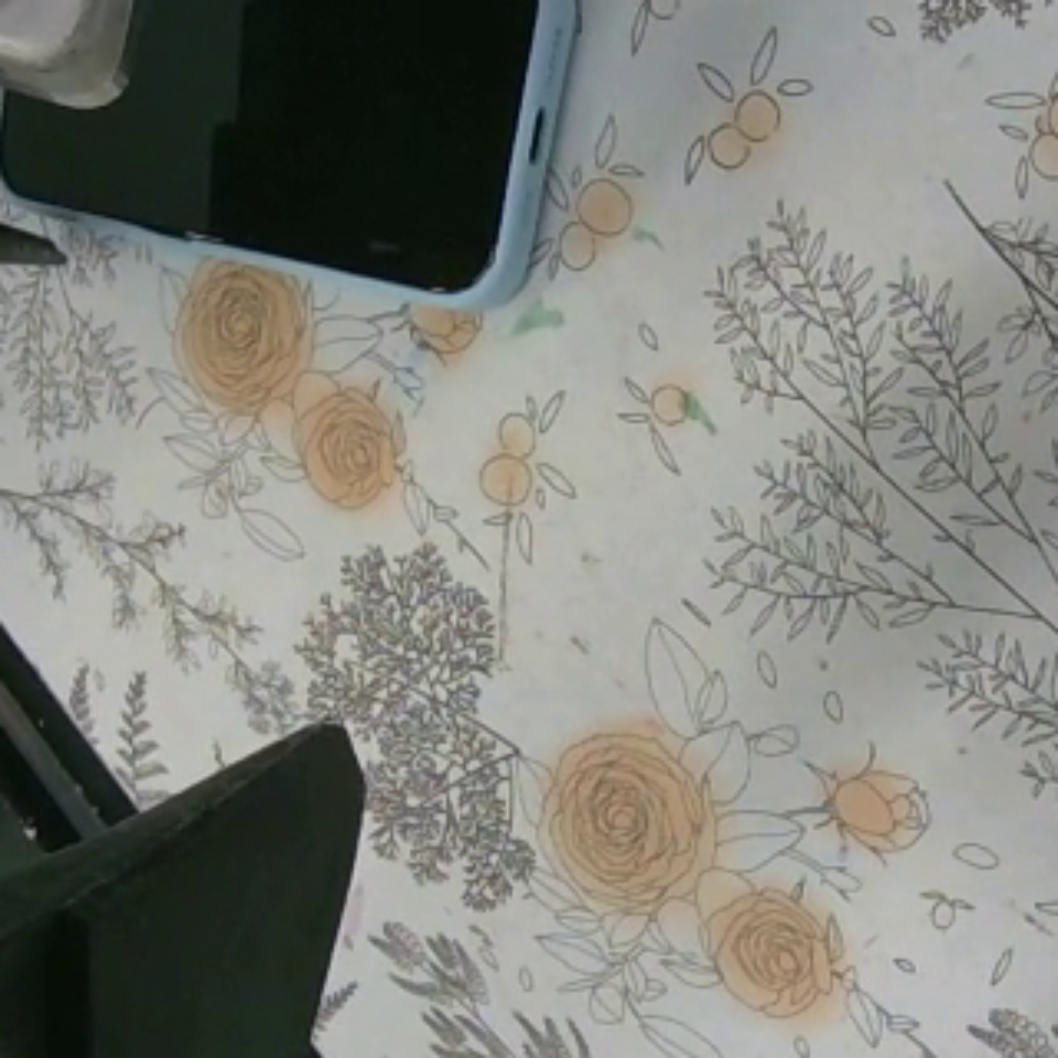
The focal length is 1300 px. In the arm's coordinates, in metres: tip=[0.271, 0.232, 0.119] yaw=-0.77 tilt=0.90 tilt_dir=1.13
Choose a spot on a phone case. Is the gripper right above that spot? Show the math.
Phone case: pixel (500, 282)
Going straight down, the gripper lands at: (930, 676)
Gap right in the image ≈ -0.086 m
Gap up in the image ≈ 0.080 m
Image right, in the arm's axes = (cos(yaw), sin(yaw)) = (cos(-0.77), sin(-0.77)) = (0.718, -0.696)
Image up, in the arm's axes = (-sin(yaw), cos(yaw)) = (0.696, 0.718)
Move = gap right × image right + gap up × image up = -0.086 × (0.718, -0.696) + 0.080 × (0.696, 0.718) = (-0.006, 0.117) m
Goal = tip + move = (0.271, 0.232) + (-0.006, 0.117) = (0.265, 0.349) m
Distance to move = √((-0.006)² + 0.117²) = 0.117 m
Lined up (within 0.02 m)? 0.117 ≥ 0.02, so no
